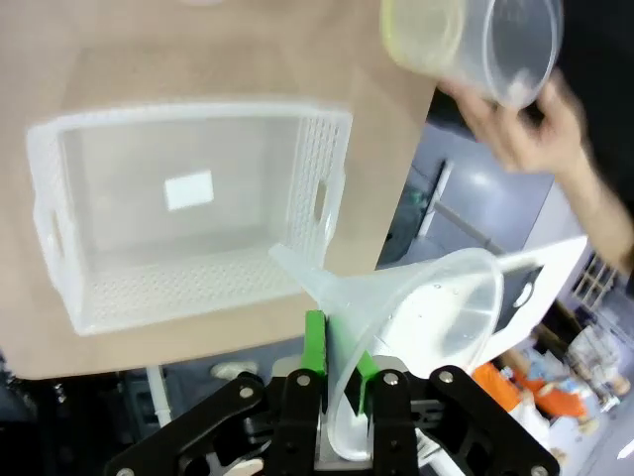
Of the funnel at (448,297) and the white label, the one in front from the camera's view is the funnel.
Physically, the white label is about 5.3 centimeters in length.
